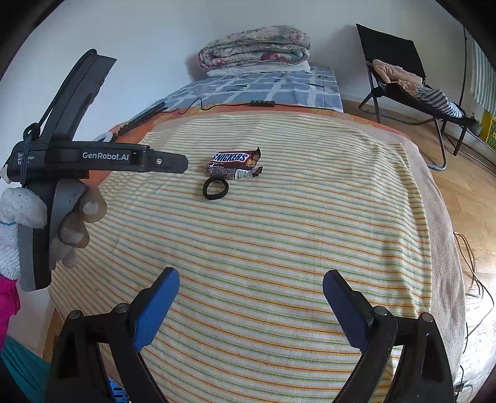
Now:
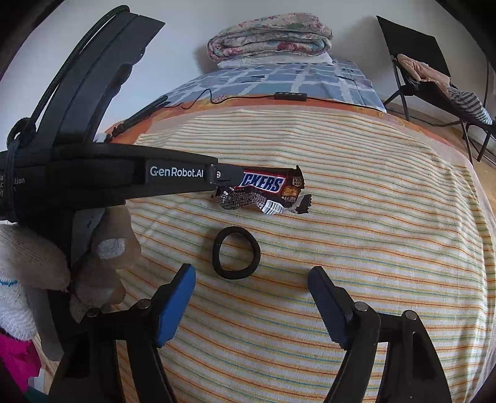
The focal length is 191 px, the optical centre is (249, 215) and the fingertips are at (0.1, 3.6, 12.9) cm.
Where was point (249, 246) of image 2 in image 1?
[223, 186]
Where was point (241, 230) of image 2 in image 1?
[218, 178]
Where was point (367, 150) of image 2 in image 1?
[305, 136]
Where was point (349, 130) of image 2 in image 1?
[297, 125]
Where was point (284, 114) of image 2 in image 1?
[252, 117]
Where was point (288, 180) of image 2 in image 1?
[250, 156]
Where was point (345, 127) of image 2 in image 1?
[294, 123]
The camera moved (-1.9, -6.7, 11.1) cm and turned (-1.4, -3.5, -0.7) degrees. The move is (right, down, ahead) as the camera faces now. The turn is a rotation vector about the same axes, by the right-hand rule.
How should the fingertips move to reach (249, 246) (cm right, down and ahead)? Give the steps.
In image 1: (223, 186)
Lens distortion: small
With the camera's turn undone = (223, 186) rotated by (1.4, 3.5, 0.7) degrees = (235, 181)
Disparity in y = 181 − 246 = -65 px
Pixels from centre = 181 − 215 = -34 px
Depth = (focal length × move down − pixels from centre × move ahead) / disparity = (191 × (-6.7) − (-34) × 11.1) / (-65) = (-1279.7 − (-377.4)) / (-65) = -902.3 / (-65) = 13.9 cm
Right of the camera = (x − centre x) × depth / focal length = (249 − 249) × 13.9 / 191 = 0.0 cm
Down from the camera = (y − centre y) × depth / focal length = (246 − 215) × 13.9 / 191 = 2.3 cm
From the fingertips = (right, down, depth) − fingertips = (0.0, 2.3, 13.9) − (0.1, 3.6, 12.9) = (-0.1, -1.3, 1.0) cm
Would closing now pinch that exact spot? maybe
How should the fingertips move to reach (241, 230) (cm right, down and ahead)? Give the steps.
In image 1: (218, 178)
Lens distortion: small
With the camera's turn undone = (218, 178) rotated by (1.4, 3.5, 0.7) degrees = (230, 173)
Disparity in y = 173 − 230 = -57 px
Pixels from centre = 173 − 215 = -42 px
Depth = (focal length × move down − pixels from centre × move ahead) / disparity = (191 × (-6.7) − (-42) × 11.1) / (-57) = (-1279.7 − (-466.2)) / (-57) = -813.5 / (-57) = 14.3 cm
Right of the camera = (x − centre x) × depth / focal length = (241 − 249) × 14.3 / 191 = -0.6 cm
Down from the camera = (y − centre y) × depth / focal length = (230 − 215) × 14.3 / 191 = 1.1 cm
From the fingertips = (right, down, depth) − fingertips = (-0.6, 1.1, 14.3) − (0.1, 3.6, 12.9) = (-0.7, -2.5, 1.4) cm
Would closing now pinch that exact spot? no
